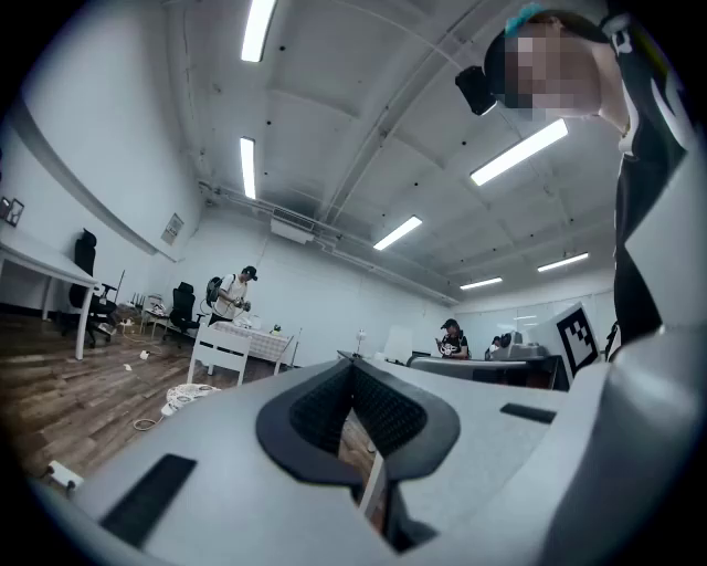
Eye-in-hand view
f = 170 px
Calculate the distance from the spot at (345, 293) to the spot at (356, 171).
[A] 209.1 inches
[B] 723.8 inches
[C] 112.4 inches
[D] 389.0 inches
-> C
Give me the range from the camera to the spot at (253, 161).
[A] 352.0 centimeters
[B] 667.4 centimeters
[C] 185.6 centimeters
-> C
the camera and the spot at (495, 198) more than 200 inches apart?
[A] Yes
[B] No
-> B
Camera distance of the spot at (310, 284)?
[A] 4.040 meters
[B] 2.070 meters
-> A
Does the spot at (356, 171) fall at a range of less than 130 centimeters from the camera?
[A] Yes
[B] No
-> B
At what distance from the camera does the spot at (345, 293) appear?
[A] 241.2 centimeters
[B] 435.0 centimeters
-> B
